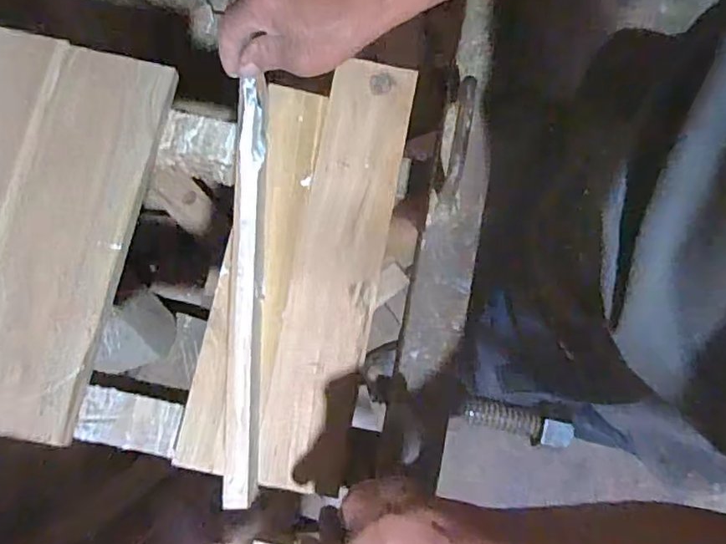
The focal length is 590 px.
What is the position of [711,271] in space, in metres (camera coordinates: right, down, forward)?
(0.169, -0.001, 0.288)

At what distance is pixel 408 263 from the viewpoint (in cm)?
128.9

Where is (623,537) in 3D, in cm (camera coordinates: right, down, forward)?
(13.4, 13.6, 31.4)

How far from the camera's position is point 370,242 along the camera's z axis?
60.4 cm

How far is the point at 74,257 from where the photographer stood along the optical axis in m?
0.594

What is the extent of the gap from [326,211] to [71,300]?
0.272 metres

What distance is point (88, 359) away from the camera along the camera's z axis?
1.901 feet

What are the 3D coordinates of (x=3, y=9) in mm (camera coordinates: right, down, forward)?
(-713, -521, 1126)

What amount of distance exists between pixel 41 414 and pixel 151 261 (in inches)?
23.90

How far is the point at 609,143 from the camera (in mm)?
583

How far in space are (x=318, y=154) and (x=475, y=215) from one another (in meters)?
0.185

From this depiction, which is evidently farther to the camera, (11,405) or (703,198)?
(11,405)

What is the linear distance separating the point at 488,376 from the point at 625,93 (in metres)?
0.309

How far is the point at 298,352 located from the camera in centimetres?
59.5

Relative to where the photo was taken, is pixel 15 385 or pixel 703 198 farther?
pixel 15 385

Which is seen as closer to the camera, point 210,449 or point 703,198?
point 703,198

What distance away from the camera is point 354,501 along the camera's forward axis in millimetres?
435

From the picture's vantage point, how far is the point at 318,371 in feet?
1.938

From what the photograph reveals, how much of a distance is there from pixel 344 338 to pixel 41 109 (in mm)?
396

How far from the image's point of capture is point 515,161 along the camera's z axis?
24.34 inches

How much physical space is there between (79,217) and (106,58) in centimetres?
17.5
